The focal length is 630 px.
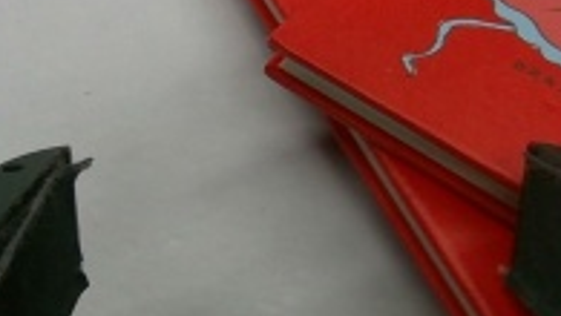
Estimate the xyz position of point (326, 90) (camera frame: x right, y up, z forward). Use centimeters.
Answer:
(0.9, 1.3, 12.1)

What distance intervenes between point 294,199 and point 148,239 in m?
0.03

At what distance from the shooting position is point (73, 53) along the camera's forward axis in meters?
0.16

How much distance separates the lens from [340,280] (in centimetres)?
13.4

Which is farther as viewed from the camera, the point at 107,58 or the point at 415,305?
the point at 107,58

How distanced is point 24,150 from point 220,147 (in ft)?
0.15

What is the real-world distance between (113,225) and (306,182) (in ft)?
0.15

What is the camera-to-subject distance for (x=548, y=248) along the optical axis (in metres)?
0.09

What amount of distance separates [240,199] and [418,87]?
2.14 inches

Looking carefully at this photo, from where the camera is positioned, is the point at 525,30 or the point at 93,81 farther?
the point at 93,81

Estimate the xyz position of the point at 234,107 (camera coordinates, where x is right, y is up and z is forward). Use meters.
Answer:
(-0.012, 0.013, 0.155)

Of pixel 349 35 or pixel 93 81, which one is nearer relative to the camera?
pixel 349 35

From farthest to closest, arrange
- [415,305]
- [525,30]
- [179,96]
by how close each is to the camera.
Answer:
[179,96] → [415,305] → [525,30]

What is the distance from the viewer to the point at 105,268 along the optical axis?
0.13 metres

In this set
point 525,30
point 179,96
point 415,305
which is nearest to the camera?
point 525,30

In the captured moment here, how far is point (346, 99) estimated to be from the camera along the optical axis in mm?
122

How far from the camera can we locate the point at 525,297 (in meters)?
0.09

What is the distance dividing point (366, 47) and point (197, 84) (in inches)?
2.37

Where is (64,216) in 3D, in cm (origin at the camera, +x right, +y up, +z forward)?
(-3.1, -0.8, 8.8)

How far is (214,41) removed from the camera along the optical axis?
6.54 inches

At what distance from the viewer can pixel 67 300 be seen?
0.09 m

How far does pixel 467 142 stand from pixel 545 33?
0.095 feet

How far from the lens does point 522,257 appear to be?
9.1 cm
